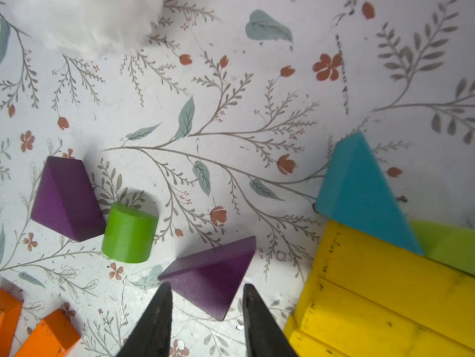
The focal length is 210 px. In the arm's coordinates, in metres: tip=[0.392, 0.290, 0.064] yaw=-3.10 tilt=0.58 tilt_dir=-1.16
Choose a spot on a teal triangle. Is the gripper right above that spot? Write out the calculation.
Teal triangle: pixel (358, 188)
Where the gripper would land: (224, 265)
Offset right in the image ~ 0.069 m
Offset up in the image ~ 0.046 m
Image right, in the arm's axes = (cos(yaw), sin(yaw)) = (cos(-3.10), sin(-3.10)) = (-0.999, -0.042)
Image up, in the arm's axes = (-sin(yaw), cos(yaw)) = (0.042, -0.999)
Move = offset right * image right + offset up * image up = 0.069 * (-0.999, -0.042) + 0.046 * (0.042, -0.999) = (-0.067, -0.049) m
Goal = tip + move = (0.392, 0.290) + (-0.067, -0.049) = (0.325, 0.241) m
Length of the move = sqrt((-0.067)**2 + (-0.049)**2) = 0.083 m
Lined up (within 0.02 m)? 0.083 >= 0.02, so no
